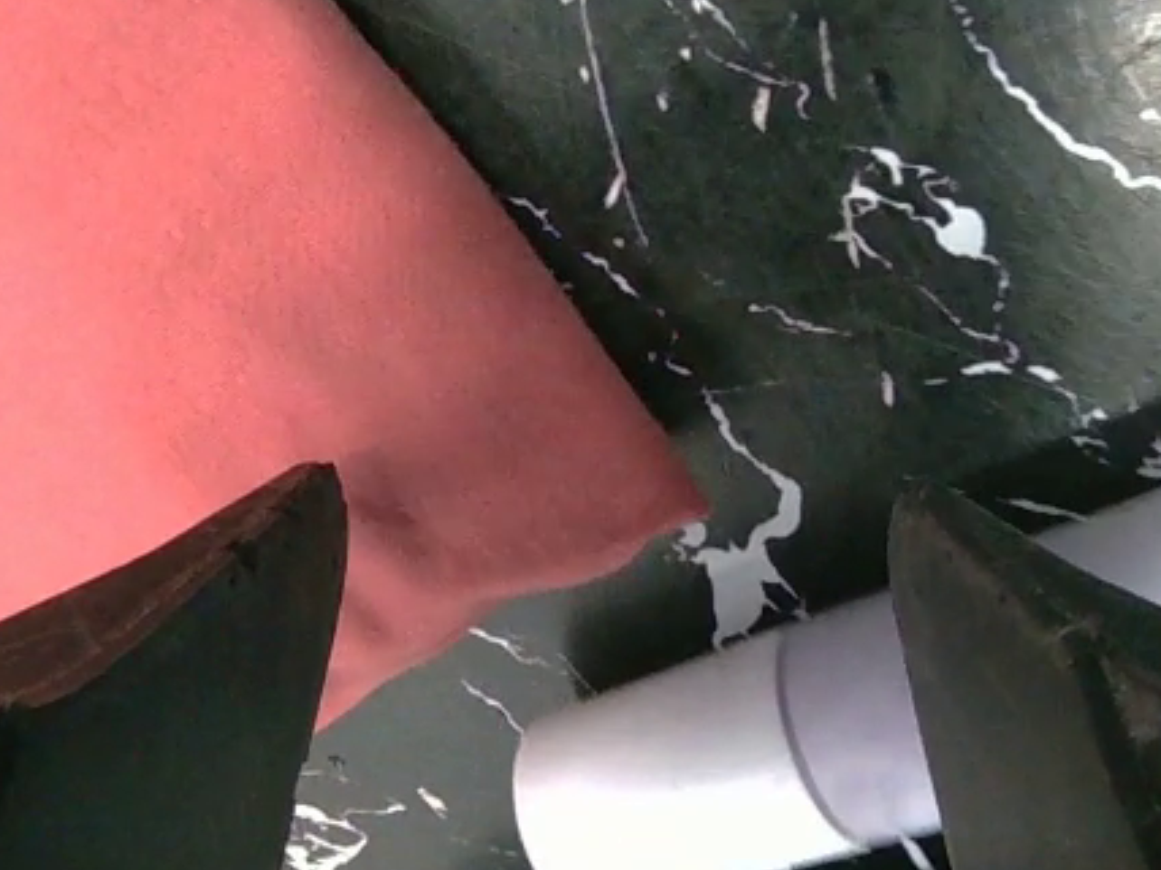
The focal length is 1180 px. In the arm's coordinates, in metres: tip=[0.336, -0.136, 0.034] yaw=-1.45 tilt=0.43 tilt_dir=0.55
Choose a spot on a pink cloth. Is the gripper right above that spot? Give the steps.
Pink cloth: pixel (9, 245)
Spot straight below the gripper: (613, 489)
Gap right in the picture ≈ -0.077 m
Gap up in the picture ≈ 0.028 m
Picture right, in the arm's axes = (cos(yaw), sin(yaw)) = (cos(-1.45), sin(-1.45)) = (0.121, -0.993)
Picture up, in the arm's axes = (-sin(yaw), cos(yaw)) = (0.993, 0.121)
Move = gap right × picture right + gap up × picture up = -0.077 × (0.121, -0.993) + 0.028 × (0.993, 0.121) = (0.018, 0.080) m
Target = tip + move = (0.336, -0.136) + (0.018, 0.080) = (0.354, -0.056) m
Distance to move = √(0.018² + 0.080²) = 0.082 m
Lined up (within 0.02 m)? 0.082 ≥ 0.02, so no
